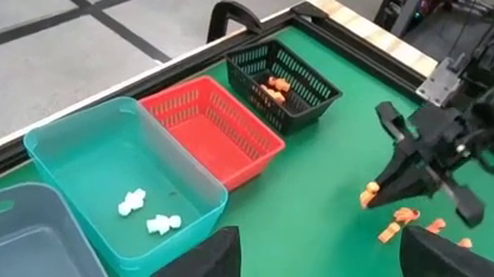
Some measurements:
| L/R of the teal bin seen at (106, 152) w.r.t. gripper | Left. |
| the teal bin seen at (106, 152) distance along gripper axis | 36.7 centimeters. |
